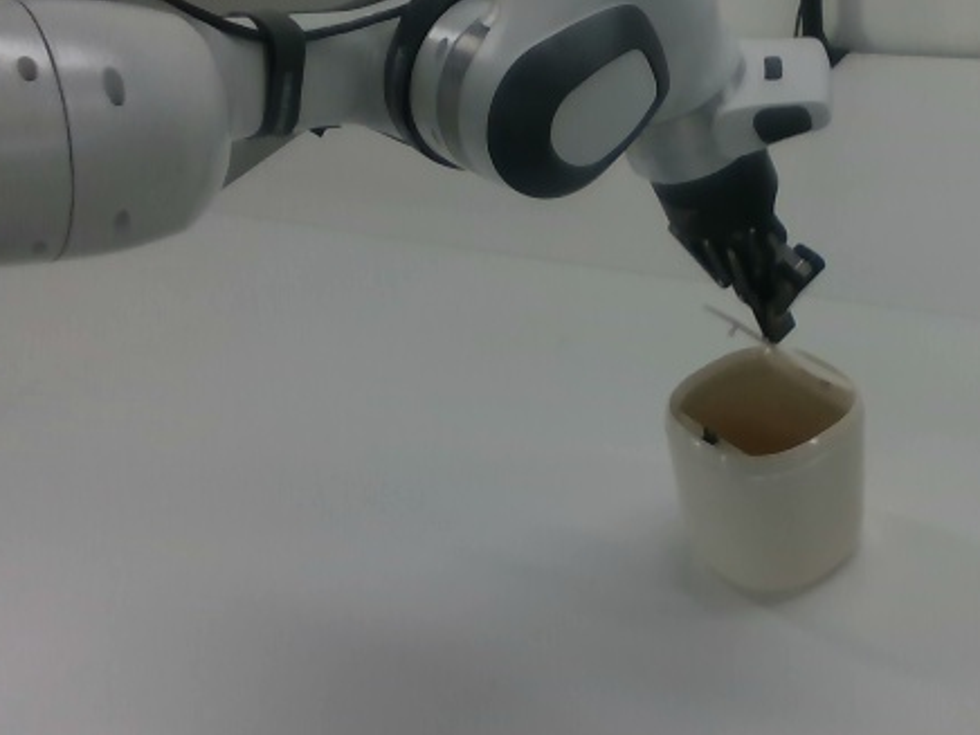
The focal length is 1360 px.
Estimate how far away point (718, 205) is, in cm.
82.0
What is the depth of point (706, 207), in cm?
82.2
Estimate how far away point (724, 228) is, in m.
0.833
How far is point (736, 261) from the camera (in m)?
0.868
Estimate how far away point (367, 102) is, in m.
0.760
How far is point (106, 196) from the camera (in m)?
0.548
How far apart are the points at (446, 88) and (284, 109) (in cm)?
8.8
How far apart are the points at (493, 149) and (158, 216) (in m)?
0.184
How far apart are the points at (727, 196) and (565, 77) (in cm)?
16.9
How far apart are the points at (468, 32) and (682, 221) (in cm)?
19.5
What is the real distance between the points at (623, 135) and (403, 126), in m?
0.130
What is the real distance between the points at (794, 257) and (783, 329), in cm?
9.0
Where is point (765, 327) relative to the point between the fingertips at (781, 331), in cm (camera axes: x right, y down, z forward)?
-1.3, -0.3, -1.6
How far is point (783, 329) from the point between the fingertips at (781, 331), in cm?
2.1
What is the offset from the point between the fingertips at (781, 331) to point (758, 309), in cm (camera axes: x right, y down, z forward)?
-1.9, -1.5, -3.3
